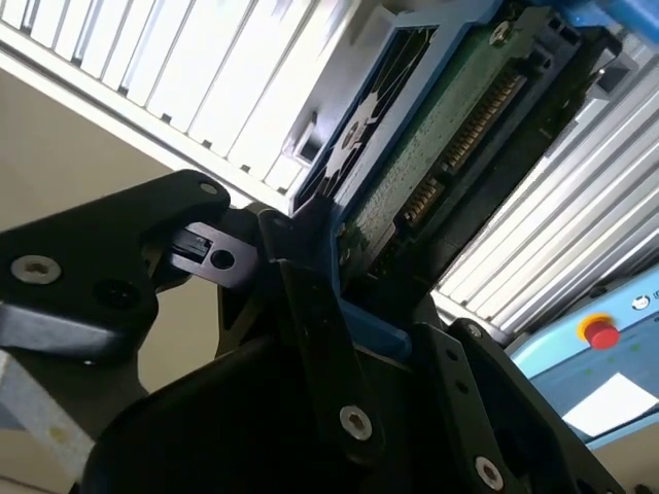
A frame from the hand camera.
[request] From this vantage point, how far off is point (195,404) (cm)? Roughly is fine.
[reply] 7 cm.
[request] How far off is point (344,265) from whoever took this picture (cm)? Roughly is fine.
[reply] 12 cm.
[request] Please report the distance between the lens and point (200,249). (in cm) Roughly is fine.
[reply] 11 cm.
